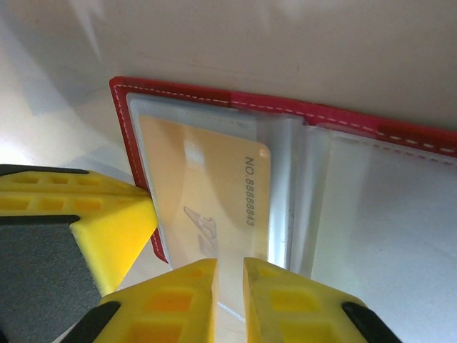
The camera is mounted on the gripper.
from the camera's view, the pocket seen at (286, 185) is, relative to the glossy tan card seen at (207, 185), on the right.
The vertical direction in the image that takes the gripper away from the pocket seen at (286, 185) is down.
